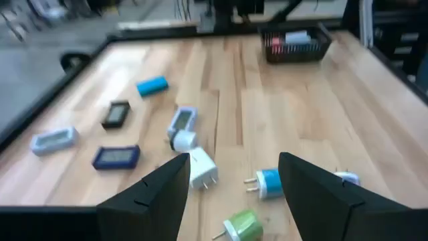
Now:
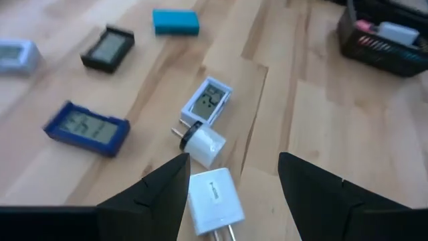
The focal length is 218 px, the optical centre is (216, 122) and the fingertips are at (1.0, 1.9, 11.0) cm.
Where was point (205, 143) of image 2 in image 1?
[183, 138]
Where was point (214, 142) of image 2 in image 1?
[188, 136]
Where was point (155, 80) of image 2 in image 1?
[147, 123]
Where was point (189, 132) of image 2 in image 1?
[173, 136]
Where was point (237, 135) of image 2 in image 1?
[207, 133]
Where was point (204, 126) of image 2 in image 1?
[182, 131]
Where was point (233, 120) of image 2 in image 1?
[203, 126]
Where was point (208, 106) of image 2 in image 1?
[184, 123]
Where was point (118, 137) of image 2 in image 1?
[133, 156]
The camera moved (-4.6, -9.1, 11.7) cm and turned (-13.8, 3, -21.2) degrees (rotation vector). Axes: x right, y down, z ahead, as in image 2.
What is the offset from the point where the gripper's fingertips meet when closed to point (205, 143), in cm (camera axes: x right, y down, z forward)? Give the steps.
Same point in image 1: (183, 138)
Lens distortion: small
Corrected for the turn = (183, 138) rotated by (13.8, -3, 21.2) degrees = (177, 71)
Shift in y = 71 - 143 = -72 px
Pixels from centre = 71 - 122 = -51 px
Depth = (focal length * move down - pixels from centre * move ahead) / shift = (218 * (-9.1) - (-51) * 11.7) / (-72) = (-1983.8 - (-596.7)) / (-72) = -1387.1 / (-72) = 19.3 cm
Right of the camera = (x - centre x) * depth / focal length = (205 - 216) * 19.3 / 218 = -1.0 cm
Down from the camera = (y - centre y) * depth / focal length = (143 - 122) * 19.3 / 218 = 1.9 cm
From the fingertips = (right, down, depth) - fingertips = (-1.0, 1.9, 19.3) - (1.0, 1.9, 11.0) = (-2.0, 0.0, 8.3) cm
Between the fingers? no
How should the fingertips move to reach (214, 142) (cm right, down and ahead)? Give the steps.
Same point in image 1: (188, 136)
Lens distortion: small
Corrected for the turn = (188, 136) rotated by (13.8, -3, 21.2) degrees = (182, 71)
Shift in y = 71 - 142 = -71 px
Pixels from centre = 71 - 122 = -51 px
Depth = (focal length * move down - pixels from centre * move ahead) / shift = (218 * (-9.1) - (-51) * 11.7) / (-71) = (-1983.8 - (-596.7)) / (-71) = -1387.1 / (-71) = 19.5 cm
Right of the camera = (x - centre x) * depth / focal length = (214 - 216) * 19.5 / 218 = -0.2 cm
Down from the camera = (y - centre y) * depth / focal length = (142 - 122) * 19.5 / 218 = 1.8 cm
From the fingertips = (right, down, depth) - fingertips = (-0.2, 1.8, 19.5) - (1.0, 1.9, 11.0) = (-1.2, -0.1, 8.5) cm
Between the fingers? no
